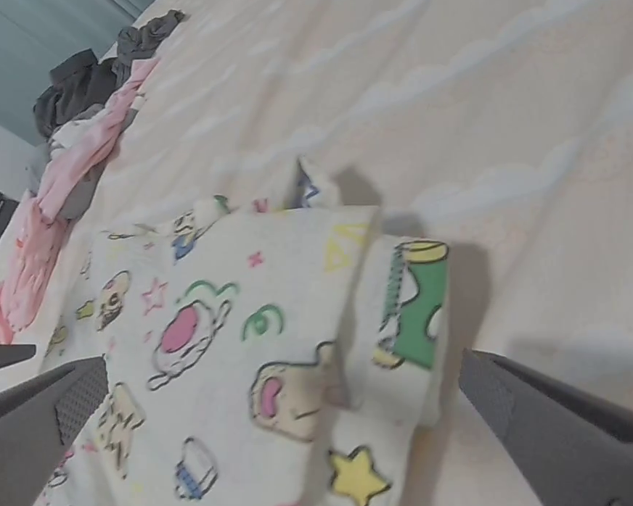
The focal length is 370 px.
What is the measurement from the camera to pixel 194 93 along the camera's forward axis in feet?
1.32

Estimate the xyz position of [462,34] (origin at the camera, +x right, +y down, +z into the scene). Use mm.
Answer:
(81, -113, 173)

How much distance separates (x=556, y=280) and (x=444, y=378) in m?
0.05

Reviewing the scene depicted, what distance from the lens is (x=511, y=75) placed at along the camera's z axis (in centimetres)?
15.0

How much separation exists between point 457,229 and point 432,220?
13 millimetres

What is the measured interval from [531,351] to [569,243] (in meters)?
0.04

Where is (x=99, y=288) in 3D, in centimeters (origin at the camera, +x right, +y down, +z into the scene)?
(-16.3, 3.3, 26.1)

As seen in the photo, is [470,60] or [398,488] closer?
[398,488]

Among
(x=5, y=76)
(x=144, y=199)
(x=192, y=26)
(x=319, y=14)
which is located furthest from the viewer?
(x=5, y=76)

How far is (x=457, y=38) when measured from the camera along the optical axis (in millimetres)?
174

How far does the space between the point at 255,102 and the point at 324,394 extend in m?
0.24

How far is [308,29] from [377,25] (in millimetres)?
81

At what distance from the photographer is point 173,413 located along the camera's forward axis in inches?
6.39

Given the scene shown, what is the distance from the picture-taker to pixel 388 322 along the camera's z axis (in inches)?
5.00

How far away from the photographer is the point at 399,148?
18.3 cm

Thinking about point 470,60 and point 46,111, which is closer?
point 470,60

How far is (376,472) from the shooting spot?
0.11 m

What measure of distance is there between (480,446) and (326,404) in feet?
0.17

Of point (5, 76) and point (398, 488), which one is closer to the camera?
point (398, 488)

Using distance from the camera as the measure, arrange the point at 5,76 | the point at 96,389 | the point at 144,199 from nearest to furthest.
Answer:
the point at 96,389
the point at 144,199
the point at 5,76

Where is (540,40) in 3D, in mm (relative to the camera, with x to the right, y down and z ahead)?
(107, -92, 143)

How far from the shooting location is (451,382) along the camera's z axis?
0.13m

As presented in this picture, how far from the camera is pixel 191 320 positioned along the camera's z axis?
0.570 ft
